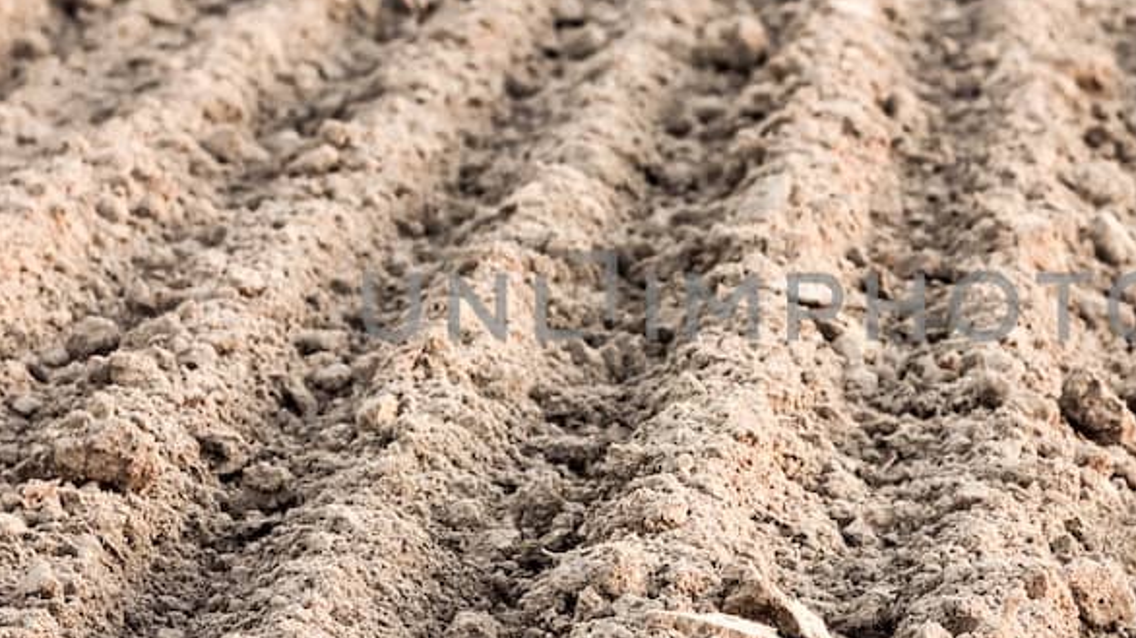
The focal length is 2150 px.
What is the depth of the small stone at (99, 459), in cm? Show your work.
Opposite edges: (48, 447), (166, 466)
Real span: about 15.5 cm
Apparent span = sqrt((166 - 48)^2 + (466 - 447)^2) = 120 px
Distance from the camera = focal length * real span / apparent span = 2150 * 15.5 / 120 = 277.7 cm
